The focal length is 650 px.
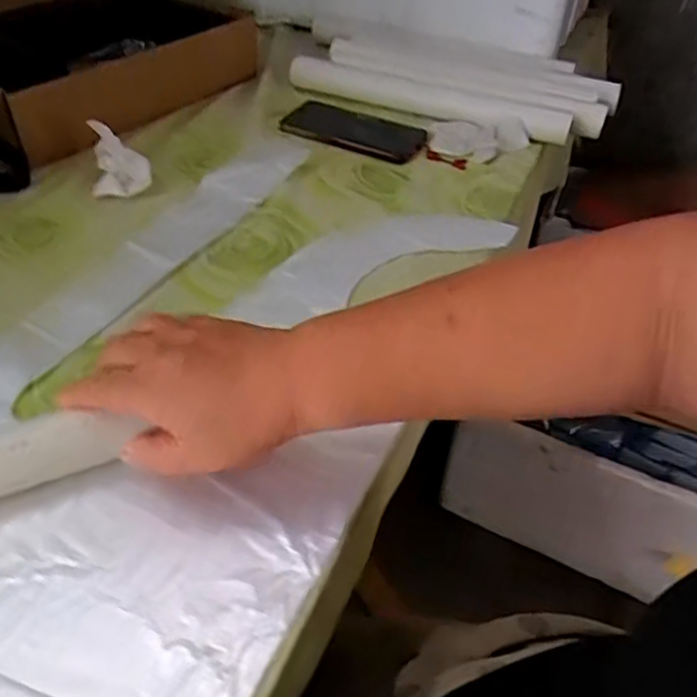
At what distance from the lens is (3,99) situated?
0.594m

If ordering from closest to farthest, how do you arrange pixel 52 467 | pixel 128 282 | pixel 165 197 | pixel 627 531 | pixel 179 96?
1. pixel 52 467
2. pixel 128 282
3. pixel 165 197
4. pixel 179 96
5. pixel 627 531

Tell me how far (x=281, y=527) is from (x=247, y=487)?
35 millimetres

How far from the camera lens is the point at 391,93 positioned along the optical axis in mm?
768

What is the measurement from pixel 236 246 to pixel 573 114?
462 mm

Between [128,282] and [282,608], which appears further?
[128,282]

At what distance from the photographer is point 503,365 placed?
332mm

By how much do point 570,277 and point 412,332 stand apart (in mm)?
84

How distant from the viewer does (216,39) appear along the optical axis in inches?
27.60

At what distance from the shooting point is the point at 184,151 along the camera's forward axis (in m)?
0.679

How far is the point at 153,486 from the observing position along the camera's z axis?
404 millimetres

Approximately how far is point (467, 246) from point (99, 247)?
13.09 inches

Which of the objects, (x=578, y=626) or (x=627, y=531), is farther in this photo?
(x=627, y=531)

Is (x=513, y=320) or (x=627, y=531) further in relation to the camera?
(x=627, y=531)

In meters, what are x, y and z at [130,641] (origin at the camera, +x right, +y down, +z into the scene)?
(-0.113, 0.152, 0.339)

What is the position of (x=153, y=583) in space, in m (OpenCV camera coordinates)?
(-0.109, 0.131, 0.364)

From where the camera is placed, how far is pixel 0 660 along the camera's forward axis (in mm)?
324

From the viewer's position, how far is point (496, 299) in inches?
13.05

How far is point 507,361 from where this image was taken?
0.331m

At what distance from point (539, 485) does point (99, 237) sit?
0.746m

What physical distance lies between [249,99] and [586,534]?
822mm

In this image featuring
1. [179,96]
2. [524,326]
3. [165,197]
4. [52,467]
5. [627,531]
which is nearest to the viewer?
[524,326]

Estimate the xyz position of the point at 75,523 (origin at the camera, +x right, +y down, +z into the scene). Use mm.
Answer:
(-161, 103, 385)
